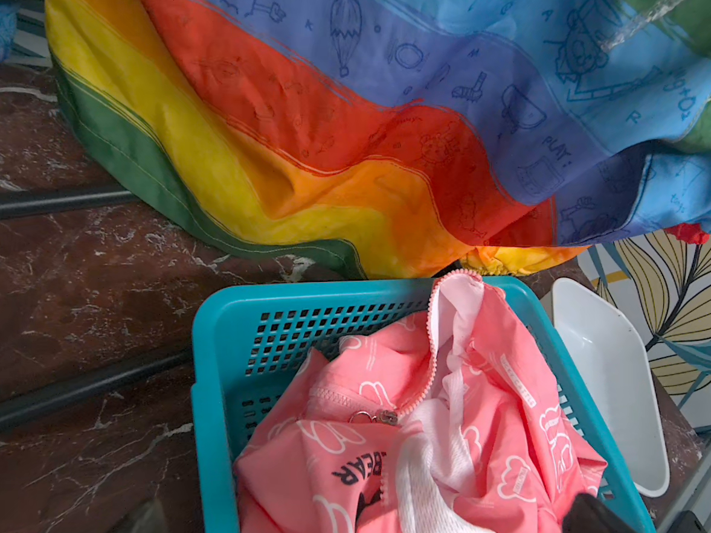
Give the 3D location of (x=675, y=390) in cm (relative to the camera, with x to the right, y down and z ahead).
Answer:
(56.5, 20.5, 69.2)

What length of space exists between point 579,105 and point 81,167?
43.6 centimetres

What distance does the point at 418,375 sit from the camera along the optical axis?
0.34 meters

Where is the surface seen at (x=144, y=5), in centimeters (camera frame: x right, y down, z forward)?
(-12.0, -13.9, 24.1)

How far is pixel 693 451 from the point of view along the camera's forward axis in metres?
0.59

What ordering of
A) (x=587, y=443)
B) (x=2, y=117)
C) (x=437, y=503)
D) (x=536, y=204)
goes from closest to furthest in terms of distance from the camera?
(x=437, y=503)
(x=536, y=204)
(x=587, y=443)
(x=2, y=117)

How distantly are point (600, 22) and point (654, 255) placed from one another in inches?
23.96

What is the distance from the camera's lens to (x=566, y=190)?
281 mm

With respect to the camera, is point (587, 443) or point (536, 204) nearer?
point (536, 204)

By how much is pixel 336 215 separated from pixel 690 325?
66.6 cm

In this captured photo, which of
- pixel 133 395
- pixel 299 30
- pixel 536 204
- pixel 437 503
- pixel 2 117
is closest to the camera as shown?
pixel 437 503

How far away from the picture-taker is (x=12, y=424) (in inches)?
10.29

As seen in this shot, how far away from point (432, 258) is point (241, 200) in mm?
168

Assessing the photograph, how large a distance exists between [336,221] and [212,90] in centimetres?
14.4

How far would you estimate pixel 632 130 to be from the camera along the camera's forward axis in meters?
0.23

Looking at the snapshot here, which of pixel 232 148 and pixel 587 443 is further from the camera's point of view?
pixel 587 443

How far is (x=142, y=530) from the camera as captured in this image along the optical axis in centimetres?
8.5

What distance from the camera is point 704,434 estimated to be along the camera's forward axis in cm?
66.7

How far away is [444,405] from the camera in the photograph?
1.065ft

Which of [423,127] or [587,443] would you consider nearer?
[423,127]

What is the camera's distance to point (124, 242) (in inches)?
15.21

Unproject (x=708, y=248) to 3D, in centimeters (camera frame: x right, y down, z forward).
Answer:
(56.0, -2.6, 62.7)

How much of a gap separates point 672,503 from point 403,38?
63.4 cm
